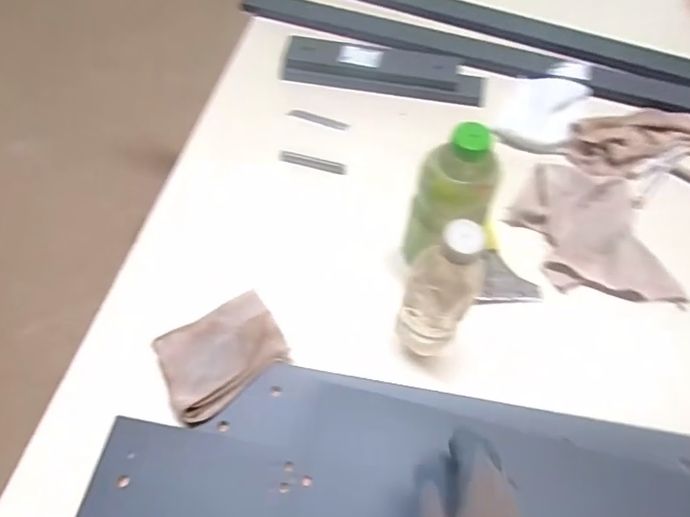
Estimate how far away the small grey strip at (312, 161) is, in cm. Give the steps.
Edges: (278, 155), (346, 170)
Physical size ≈ 10.7 cm
Apparent size = sqrt((346 - 278)^2 + (170 - 155)^2) = 70 px
Focal length ≈ 500 px
Depth = focal length * physical size / apparent size = 500 * 10.7 / 70 = 76.4 cm
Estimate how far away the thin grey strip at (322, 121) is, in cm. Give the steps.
Edges: (289, 111), (347, 128)
Physical size ≈ 9.7 cm
Apparent size = sqrt((347 - 289)^2 + (128 - 111)^2) = 60 px
Depth = focal length * physical size / apparent size = 500 * 9.7 / 60 = 80.8 cm
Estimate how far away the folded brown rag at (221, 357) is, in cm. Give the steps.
Edges: (166, 387), (280, 328)
Physical size ≈ 15.1 cm
Apparent size = sqrt((280 - 166)^2 + (387 - 328)^2) = 128 px
Depth = focal length * physical size / apparent size = 500 * 15.1 / 128 = 59.0 cm
